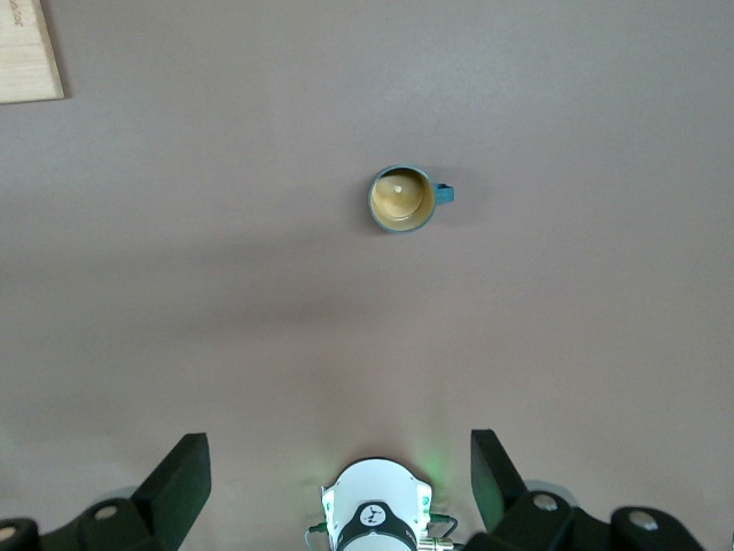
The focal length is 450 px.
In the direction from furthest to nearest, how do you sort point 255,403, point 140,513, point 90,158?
1. point 255,403
2. point 90,158
3. point 140,513

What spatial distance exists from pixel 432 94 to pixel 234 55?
0.869 feet

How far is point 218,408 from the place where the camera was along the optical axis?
729 mm

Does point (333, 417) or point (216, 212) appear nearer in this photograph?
point (216, 212)

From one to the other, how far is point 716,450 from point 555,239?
473mm

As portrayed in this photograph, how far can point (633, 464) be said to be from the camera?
746 mm

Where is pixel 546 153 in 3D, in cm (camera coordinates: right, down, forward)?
(24.1, -17.0, 60.4)

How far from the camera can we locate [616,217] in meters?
0.627

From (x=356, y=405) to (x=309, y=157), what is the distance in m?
0.395

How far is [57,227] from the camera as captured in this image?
64.5 centimetres

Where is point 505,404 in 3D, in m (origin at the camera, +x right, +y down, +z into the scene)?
(0.219, 0.206, 0.717)

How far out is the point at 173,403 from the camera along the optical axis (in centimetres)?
72.9

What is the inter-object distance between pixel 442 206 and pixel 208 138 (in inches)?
13.26

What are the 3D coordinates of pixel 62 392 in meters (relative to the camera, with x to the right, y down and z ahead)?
(-0.508, 0.189, 0.726)

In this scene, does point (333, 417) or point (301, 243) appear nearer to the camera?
point (301, 243)

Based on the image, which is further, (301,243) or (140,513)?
(301,243)

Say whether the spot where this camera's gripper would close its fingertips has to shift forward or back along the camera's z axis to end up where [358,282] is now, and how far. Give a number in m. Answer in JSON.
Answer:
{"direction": "forward", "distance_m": 0.499}

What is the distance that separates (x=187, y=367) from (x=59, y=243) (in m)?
0.264

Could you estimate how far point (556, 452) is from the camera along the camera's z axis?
742 millimetres

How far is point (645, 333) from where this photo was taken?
2.220 ft

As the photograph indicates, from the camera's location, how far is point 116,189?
0.628m

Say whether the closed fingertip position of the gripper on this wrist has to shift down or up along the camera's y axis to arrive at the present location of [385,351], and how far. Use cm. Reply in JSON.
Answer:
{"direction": "down", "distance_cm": 5.6}

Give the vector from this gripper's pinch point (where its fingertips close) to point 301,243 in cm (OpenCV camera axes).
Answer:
(-8.9, -10.8, 48.3)

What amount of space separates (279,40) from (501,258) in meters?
0.424

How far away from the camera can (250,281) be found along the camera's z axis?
665 millimetres

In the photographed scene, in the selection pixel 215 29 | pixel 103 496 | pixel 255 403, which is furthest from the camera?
pixel 103 496

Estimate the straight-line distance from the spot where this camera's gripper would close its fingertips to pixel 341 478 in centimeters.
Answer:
65.1
